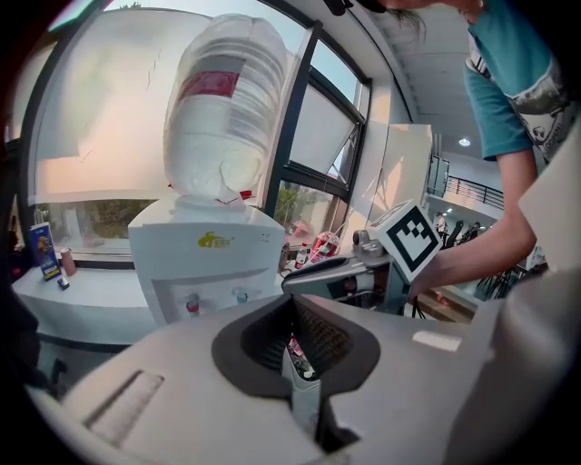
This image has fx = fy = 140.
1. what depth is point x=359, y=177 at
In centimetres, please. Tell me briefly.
Approximately 130.7 cm.
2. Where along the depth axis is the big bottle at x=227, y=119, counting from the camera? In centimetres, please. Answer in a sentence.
The camera is 18.6 cm from the big bottle at x=227, y=119.
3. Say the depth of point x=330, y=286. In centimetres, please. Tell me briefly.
14.0 cm, roughly.
